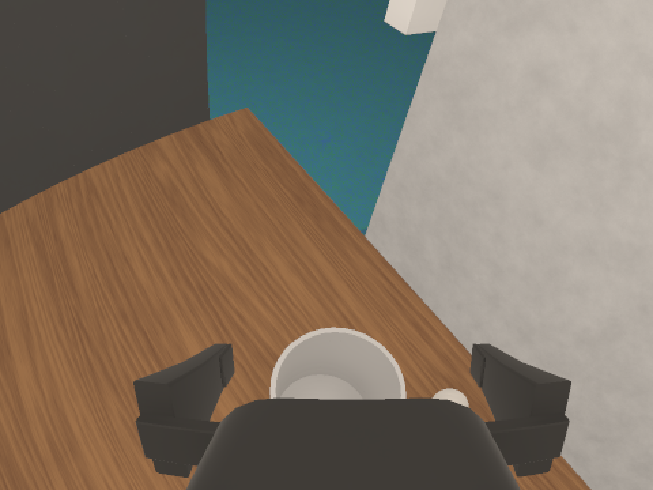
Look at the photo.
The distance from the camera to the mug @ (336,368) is 289 mm.
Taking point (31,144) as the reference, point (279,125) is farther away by 1040 mm.
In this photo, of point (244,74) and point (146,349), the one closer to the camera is point (146,349).
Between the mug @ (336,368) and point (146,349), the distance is 154 mm.
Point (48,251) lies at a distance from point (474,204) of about 669 mm.
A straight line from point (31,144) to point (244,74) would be 1373 mm long.
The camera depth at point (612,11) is 357 mm.
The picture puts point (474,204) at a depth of 715 mm.
